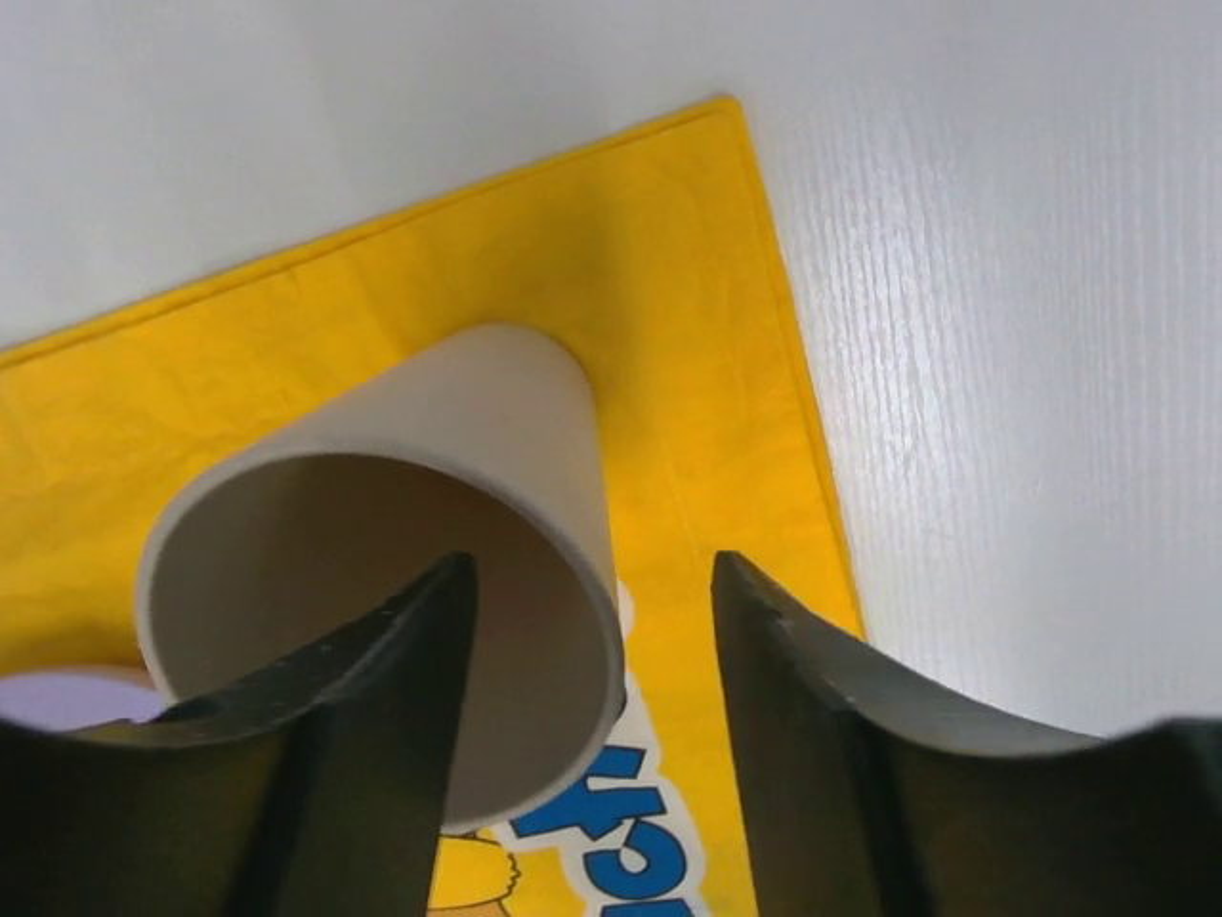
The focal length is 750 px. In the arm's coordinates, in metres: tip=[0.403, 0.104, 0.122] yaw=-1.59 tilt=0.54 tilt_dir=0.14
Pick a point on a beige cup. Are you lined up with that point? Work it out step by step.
Beige cup: at (464, 449)
Spot straight below the gripper: (625, 421)
Error right in the picture ≈ -0.019 m
Error up in the picture ≈ 0.030 m (as if seen from straight overhead; perspective puts the point's pixel below the landing spot)
Picture right, in the arm's axes = (cos(yaw), sin(yaw)) = (cos(-1.59), sin(-1.59)) = (-0.019, -1.000)
Picture up, in the arm's axes = (-sin(yaw), cos(yaw)) = (1.000, -0.019)
Move = error right · picture right + error up · picture up = -0.019 · (-0.019, -1.000) + 0.030 · (1.000, -0.019) = (0.030, 0.018) m
Target = tip + move = (0.403, 0.104) + (0.030, 0.018) = (0.433, 0.122) m
Distance to move = √(0.030² + 0.018²) = 0.035 m
Lined up (within 0.02 m)? 0.035 ≥ 0.02, so no
